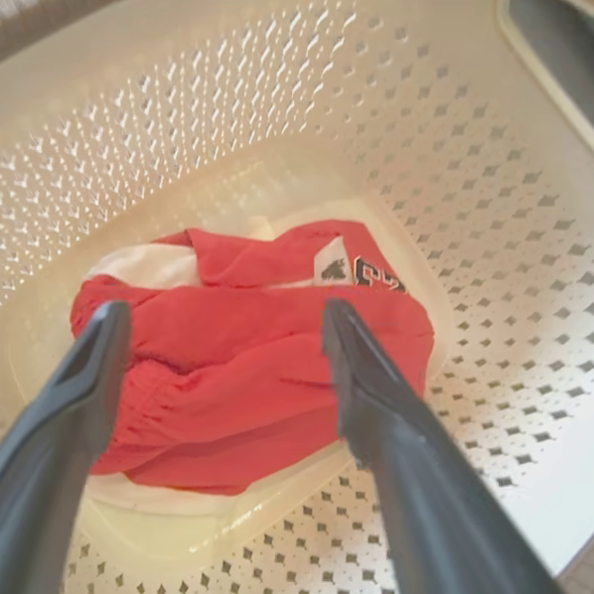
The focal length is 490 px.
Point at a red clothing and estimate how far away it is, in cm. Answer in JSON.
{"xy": [228, 400], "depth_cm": 21.2}
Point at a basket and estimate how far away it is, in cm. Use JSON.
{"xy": [281, 77], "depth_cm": 23.9}
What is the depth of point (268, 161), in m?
0.300
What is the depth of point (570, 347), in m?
0.207
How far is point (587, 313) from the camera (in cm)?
20.2
